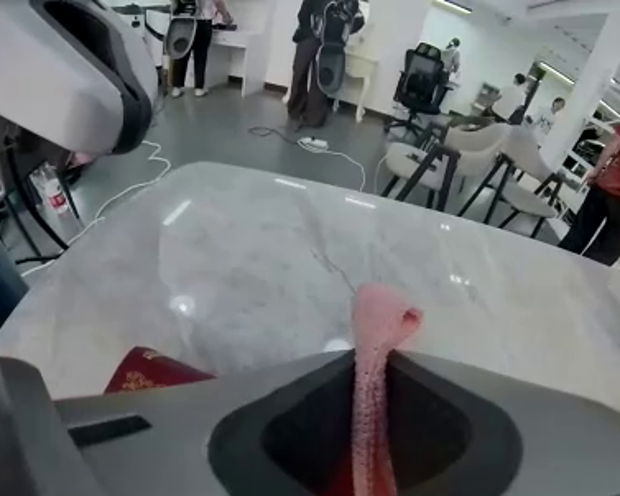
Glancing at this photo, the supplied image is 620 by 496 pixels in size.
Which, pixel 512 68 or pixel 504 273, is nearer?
pixel 504 273

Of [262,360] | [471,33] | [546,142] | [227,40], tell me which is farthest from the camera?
[471,33]

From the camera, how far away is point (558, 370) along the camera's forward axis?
146 mm

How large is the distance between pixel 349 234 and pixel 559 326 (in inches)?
10.24

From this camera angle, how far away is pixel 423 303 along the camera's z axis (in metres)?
0.199

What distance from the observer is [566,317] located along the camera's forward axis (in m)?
0.187

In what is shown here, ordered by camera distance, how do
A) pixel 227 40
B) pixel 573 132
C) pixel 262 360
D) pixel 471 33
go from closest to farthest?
1. pixel 262 360
2. pixel 573 132
3. pixel 227 40
4. pixel 471 33

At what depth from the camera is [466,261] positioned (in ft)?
0.783

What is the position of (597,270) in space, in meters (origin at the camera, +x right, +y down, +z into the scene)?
(0.493, 0.054, 0.252)

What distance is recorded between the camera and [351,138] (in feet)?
7.780

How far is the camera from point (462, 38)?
9.477 ft

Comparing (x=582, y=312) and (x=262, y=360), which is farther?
(x=582, y=312)

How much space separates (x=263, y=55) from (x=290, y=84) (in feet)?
1.707

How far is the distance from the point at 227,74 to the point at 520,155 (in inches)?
139.85

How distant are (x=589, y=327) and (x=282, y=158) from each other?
1.972 meters

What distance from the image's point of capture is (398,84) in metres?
2.526

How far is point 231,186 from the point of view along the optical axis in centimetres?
28.5

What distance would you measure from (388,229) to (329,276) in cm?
9.9

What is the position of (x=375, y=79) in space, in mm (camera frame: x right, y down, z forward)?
(731, -2115, 2622)

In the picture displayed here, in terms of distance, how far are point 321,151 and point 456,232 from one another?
196.1cm

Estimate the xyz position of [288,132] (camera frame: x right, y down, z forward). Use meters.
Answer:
(-0.235, -1.084, 2.240)

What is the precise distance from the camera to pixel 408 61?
234.1 centimetres

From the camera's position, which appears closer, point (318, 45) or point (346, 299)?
point (346, 299)
